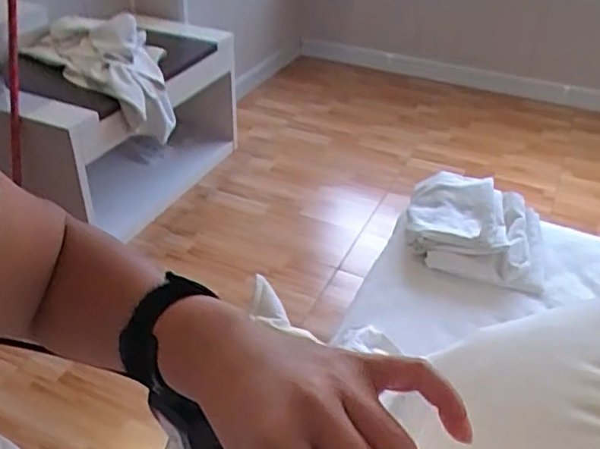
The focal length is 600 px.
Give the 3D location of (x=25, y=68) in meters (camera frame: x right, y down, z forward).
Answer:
(-0.670, -0.381, 1.467)

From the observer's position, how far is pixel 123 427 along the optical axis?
1.36m

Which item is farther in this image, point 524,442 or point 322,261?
point 322,261

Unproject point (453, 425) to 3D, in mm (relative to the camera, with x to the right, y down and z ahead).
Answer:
(69, 90, 269)

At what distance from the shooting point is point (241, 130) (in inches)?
81.59

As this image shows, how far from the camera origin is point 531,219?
3.857 ft

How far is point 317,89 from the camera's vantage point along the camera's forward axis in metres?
2.12

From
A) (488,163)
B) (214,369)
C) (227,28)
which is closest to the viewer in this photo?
(214,369)

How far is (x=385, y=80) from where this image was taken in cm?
221.8

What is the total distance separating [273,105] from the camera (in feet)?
7.32

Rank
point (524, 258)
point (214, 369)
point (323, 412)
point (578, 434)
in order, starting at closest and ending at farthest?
point (323, 412) < point (214, 369) < point (578, 434) < point (524, 258)

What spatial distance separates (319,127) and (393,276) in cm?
109.3

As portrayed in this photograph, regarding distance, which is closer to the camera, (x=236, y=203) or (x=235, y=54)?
(x=235, y=54)

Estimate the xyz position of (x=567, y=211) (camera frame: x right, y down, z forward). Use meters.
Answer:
(1.000, -0.047, 2.246)

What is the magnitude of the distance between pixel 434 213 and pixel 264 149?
98.3cm

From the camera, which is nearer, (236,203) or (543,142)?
(236,203)

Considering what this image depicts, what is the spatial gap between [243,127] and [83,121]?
2.302 ft

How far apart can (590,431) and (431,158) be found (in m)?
1.67

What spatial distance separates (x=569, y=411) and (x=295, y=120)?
5.407 feet

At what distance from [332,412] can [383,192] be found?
1856 mm

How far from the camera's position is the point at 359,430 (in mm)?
254

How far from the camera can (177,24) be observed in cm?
181.5

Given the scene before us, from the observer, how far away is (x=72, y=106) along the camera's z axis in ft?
4.81
